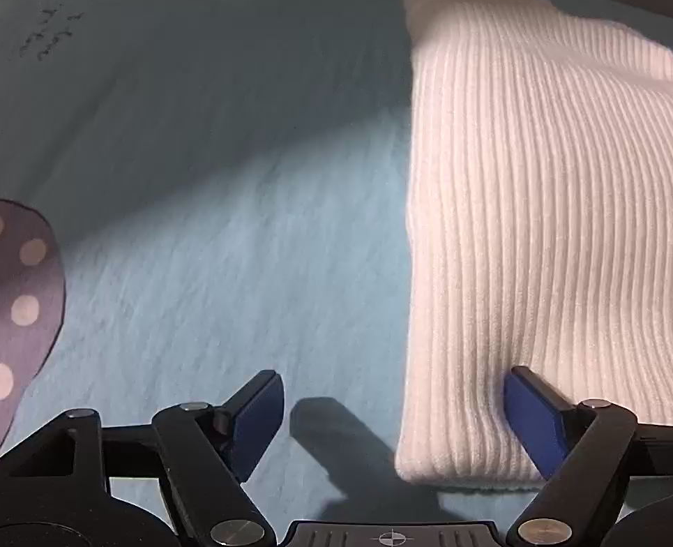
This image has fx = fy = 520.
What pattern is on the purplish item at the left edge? light polka dots
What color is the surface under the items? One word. blue
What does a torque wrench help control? how tightly a bolt is turned
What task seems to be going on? handling or folding cloth
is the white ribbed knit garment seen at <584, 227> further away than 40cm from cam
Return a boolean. false
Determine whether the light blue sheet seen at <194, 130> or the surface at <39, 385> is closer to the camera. the surface at <39, 385>
